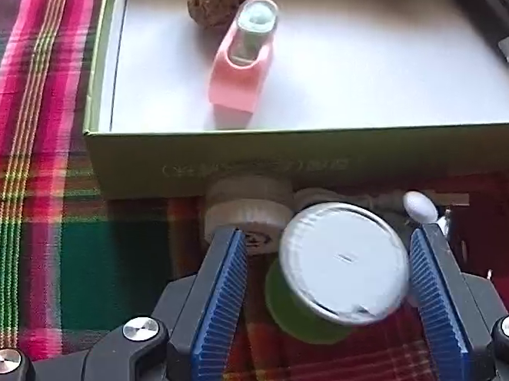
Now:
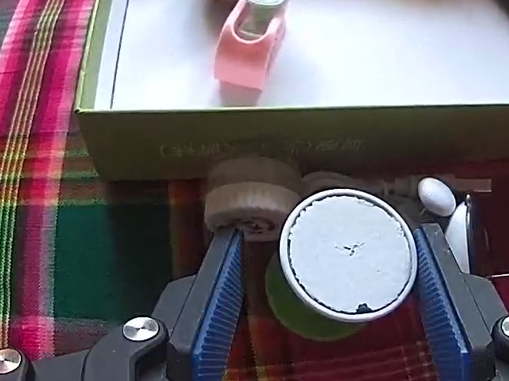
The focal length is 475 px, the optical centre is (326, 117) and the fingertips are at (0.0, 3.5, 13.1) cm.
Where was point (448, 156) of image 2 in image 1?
[430, 172]
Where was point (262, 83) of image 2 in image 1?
[253, 106]
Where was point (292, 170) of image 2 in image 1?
[285, 187]
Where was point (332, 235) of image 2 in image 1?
[330, 244]
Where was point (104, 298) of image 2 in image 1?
[109, 311]
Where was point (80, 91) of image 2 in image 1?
[87, 113]
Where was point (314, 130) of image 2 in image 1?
[306, 150]
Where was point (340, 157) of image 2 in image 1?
[329, 175]
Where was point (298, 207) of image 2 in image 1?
[294, 219]
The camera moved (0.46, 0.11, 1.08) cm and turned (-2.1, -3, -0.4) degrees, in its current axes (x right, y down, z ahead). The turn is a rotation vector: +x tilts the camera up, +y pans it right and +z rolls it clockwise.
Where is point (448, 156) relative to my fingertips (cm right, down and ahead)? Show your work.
Match in image 1: (430, 172)
Lens distortion: small
Corrected for the turn = (430, 172) rotated by (2.1, 3, 0.4) degrees = (456, 156)
Disparity in x = 456 - 448 = 8 px, too small to triangulate
Depth by eye: about 15.4 cm
Right of the camera = (x - centre x) * depth / focal length = (448 - 326) * 15.4 / 475 = 4.0 cm
Down from the camera = (y - centre y) * depth / focal length = (156 - 117) * 15.4 / 475 = 1.3 cm
Offset = (right, down, depth) - fingertips = (4.0, 1.3, 15.4) - (0.0, 3.5, 13.1) = (4.0, -2.2, 2.3) cm
Is that point where the fingertips would close? no
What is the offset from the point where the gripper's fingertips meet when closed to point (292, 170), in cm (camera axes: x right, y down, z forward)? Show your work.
Match in image 1: (285, 187)
Lens distortion: small
Corrected for the turn = (285, 187) rotated by (2.1, 3, 0.4) degrees = (310, 169)
Disparity in x = 310 - 292 = 18 px
Pixels from centre = 310 - 326 = -16 px
Depth = (focal length * move right - pixels from centre * move ahead) / disparity = (475 * 0.46 - (-16) * 1.08) / 18 = (218.5 - (-17.28)) / 18 = 235.78 / 18 = 13.1 cm
Right of the camera = (x - centre x) * depth / focal length = (292 - 326) * 13.1 / 475 = -0.9 cm
Down from the camera = (y - centre y) * depth / focal length = (170 - 117) * 13.1 / 475 = 1.5 cm
Offset = (right, down, depth) - fingertips = (-0.9, 1.5, 13.1) - (0.0, 3.5, 13.1) = (-0.9, -2.0, 0.0) cm
Is that point where the fingertips would close? no
